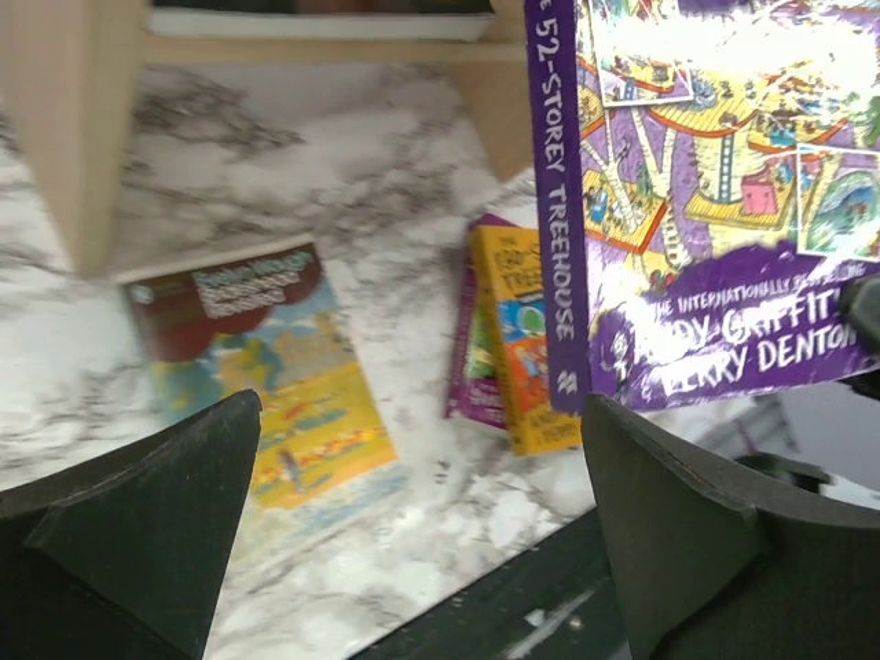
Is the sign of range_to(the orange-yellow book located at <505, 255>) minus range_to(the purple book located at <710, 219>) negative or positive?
positive
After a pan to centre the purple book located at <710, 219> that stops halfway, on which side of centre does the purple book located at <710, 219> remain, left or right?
right
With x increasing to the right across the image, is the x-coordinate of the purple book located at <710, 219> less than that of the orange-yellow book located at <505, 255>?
no
